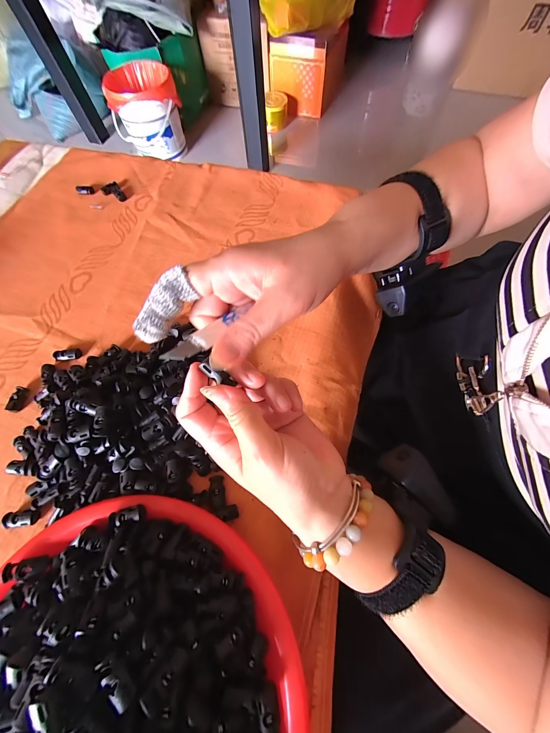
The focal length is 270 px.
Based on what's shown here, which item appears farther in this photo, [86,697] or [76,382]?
[76,382]

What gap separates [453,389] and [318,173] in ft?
5.802

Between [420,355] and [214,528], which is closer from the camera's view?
[214,528]

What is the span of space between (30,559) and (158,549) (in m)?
0.108

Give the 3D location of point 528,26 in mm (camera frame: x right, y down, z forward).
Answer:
(1090, -1463, 1164)

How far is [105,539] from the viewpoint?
211 millimetres

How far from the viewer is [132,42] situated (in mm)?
1052

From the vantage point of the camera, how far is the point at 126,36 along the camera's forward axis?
3.477 feet

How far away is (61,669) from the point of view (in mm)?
151

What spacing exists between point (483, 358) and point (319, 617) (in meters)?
0.259

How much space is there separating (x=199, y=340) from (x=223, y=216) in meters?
0.303

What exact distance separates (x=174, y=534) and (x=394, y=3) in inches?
93.29

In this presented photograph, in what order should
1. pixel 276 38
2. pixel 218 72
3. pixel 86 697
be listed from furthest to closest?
1. pixel 218 72
2. pixel 276 38
3. pixel 86 697

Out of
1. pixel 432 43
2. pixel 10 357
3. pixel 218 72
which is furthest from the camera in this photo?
pixel 432 43

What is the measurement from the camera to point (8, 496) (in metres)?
0.257

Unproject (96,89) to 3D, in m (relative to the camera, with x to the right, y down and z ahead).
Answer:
(-0.839, -1.298, 1.269)

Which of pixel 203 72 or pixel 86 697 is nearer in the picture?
pixel 86 697

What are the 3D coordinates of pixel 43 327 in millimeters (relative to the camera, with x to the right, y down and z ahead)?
(-284, -48, 332)

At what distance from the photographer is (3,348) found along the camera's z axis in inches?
12.83

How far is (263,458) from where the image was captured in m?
0.159

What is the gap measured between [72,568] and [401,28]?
2.478 meters

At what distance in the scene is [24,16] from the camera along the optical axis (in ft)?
3.184

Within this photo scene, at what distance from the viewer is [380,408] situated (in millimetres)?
365
